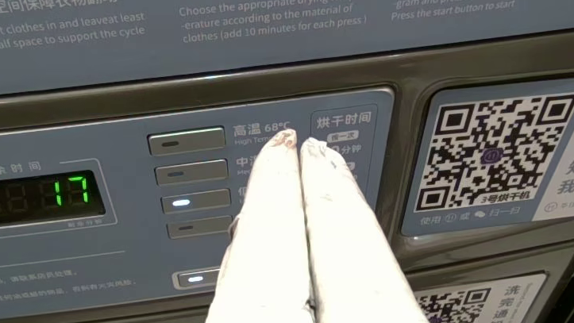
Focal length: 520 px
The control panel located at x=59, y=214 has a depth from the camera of 24.1 cm.
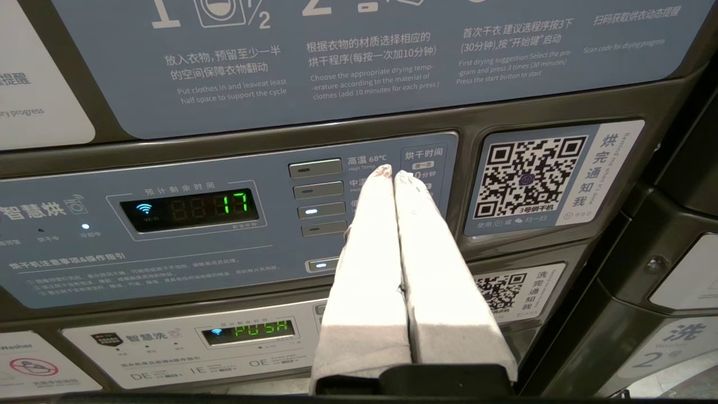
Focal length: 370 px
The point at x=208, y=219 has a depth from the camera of 25.2 cm.
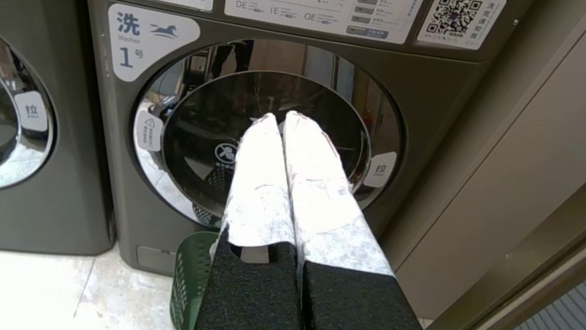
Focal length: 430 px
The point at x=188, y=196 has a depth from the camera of 96.4 cm.
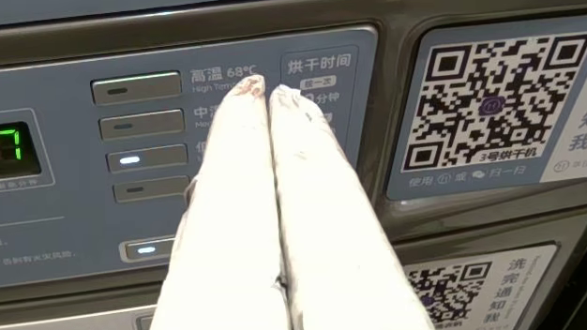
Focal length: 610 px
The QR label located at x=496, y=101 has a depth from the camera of 28.4 cm.
